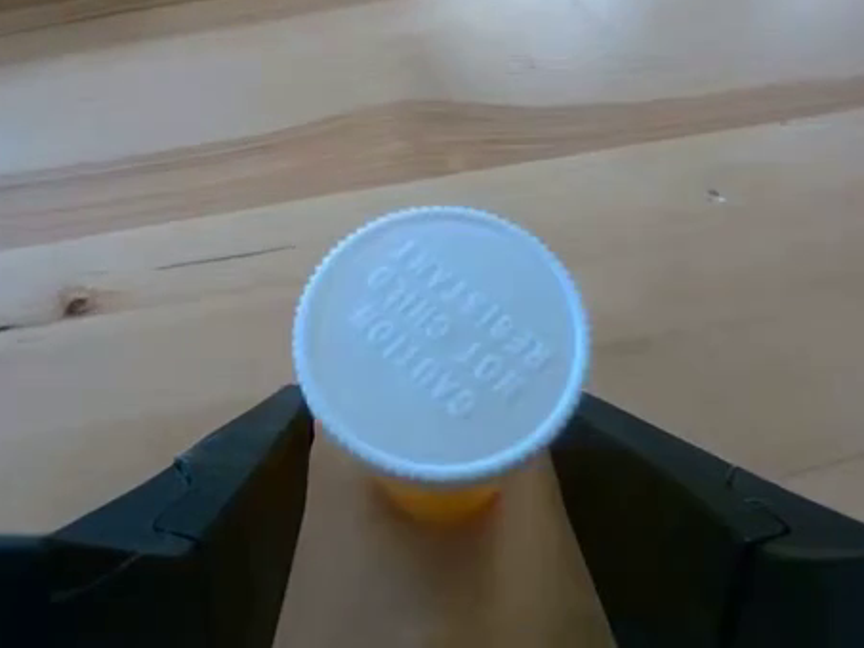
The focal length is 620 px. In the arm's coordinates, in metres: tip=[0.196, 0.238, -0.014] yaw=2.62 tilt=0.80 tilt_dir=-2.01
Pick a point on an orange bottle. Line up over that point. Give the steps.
Orange bottle: at (441, 351)
Spot straight below the gripper: (444, 417)
Offset right in the image ≈ -0.001 m
Offset up in the image ≈ -0.011 m, ignoring height (the point only appears above the landing spot because of the viewpoint)
Image right, in the arm's axes = (cos(yaw), sin(yaw)) = (cos(2.62), sin(2.62)) = (-0.867, 0.498)
Image up, in the arm's axes = (-sin(yaw), cos(yaw)) = (-0.498, -0.867)
Move = offset right · image right + offset up · image up = -0.001 · (-0.867, 0.498) + (-0.011) · (-0.498, -0.867) = (0.006, 0.009) m
Target = tip + move = (0.196, 0.238) + (0.006, 0.009) = (0.202, 0.247) m
Distance to move = √(0.006² + 0.009²) = 0.011 m
Lined up to begin with (within 0.02 m)? 0.011 < 0.02, so yes
